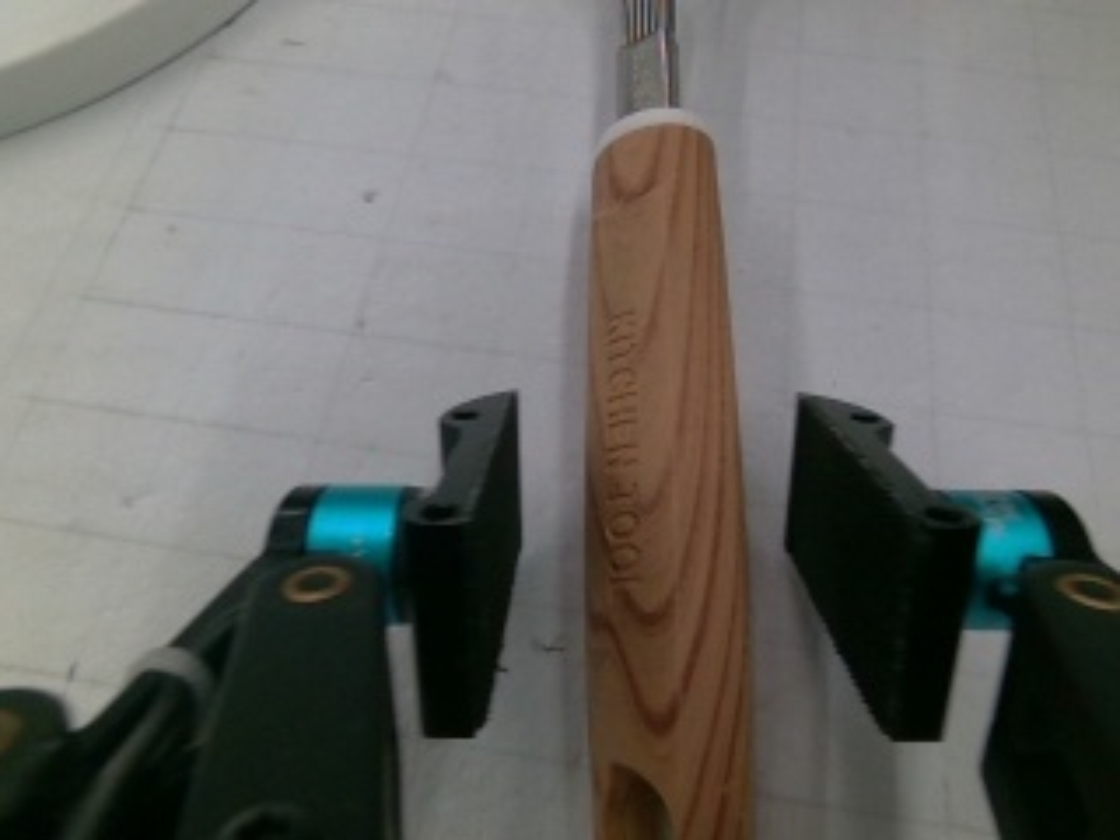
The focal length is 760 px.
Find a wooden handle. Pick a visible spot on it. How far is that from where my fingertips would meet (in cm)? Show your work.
Where the fingertips would meet: pixel (649, 470), depth ≈ 11.4 cm
Wooden handle: pixel (666, 435), depth ≈ 9.7 cm
Forward = object depth - fingertip depth = 9.7 - 11.4 = -1.7 cm
Right of the fingertips ≈ 0.1 cm
Down from the fingertips ≈ -0.6 cm
Distance = √(forward² + right² + down²) = √((-1.7)² + 0.1² + (-0.6)²) = 1.8 cm
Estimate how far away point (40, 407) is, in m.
0.121
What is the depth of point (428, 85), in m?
0.150
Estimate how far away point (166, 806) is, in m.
0.057
